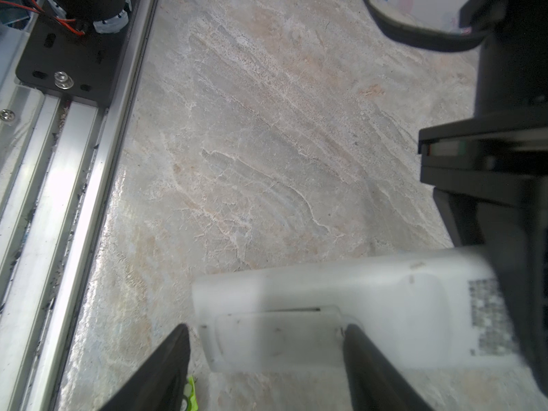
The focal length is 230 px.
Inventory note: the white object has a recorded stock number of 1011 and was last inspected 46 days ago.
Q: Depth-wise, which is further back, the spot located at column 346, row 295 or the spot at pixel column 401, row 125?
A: the spot at pixel column 401, row 125
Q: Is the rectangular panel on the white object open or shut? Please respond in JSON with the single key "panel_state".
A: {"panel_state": "shut"}
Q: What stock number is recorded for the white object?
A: The recorded stock number of the white object is 1011.
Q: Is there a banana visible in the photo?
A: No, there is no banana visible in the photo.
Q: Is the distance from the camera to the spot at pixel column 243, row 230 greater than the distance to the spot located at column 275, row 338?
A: yes
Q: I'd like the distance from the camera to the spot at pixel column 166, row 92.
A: 24.2 centimeters
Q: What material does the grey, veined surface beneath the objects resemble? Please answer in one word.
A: Stone
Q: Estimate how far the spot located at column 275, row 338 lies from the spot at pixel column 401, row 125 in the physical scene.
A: 37.5 centimeters
